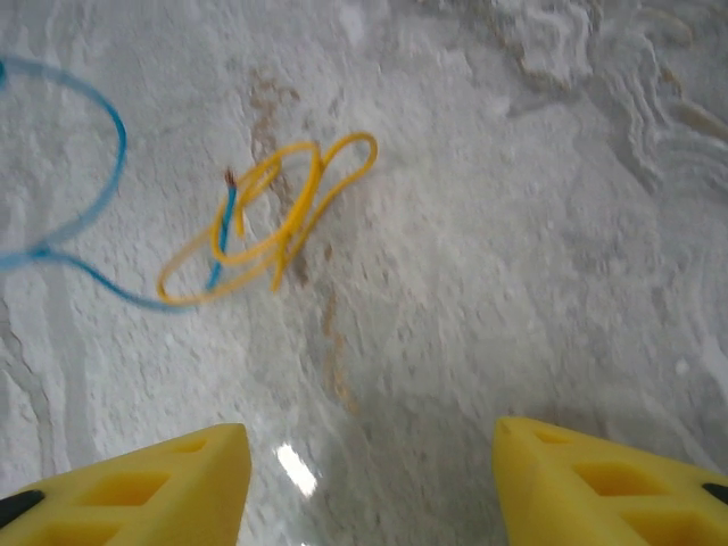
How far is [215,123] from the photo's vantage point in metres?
0.160

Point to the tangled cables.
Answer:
[269,233]

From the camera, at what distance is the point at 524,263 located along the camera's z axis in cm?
10.8

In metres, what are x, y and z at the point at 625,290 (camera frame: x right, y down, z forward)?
(0.058, 0.004, 0.098)

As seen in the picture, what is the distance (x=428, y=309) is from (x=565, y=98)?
0.217ft

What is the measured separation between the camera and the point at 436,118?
0.128 m

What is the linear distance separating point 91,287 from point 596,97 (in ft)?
0.569

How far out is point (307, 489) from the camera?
0.112 metres

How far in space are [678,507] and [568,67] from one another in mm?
105

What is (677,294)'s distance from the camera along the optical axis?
0.094 m

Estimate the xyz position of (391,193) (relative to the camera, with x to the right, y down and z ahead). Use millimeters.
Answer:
(7, -23, 126)

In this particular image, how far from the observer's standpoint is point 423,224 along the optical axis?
0.120 m

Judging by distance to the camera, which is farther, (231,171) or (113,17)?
(113,17)

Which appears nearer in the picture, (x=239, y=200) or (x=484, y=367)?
(x=484, y=367)

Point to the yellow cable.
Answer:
(298, 222)

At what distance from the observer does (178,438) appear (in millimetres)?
83

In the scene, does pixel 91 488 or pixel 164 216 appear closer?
pixel 91 488

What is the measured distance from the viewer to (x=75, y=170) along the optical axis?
18.3 cm

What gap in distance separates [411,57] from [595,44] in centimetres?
5.1
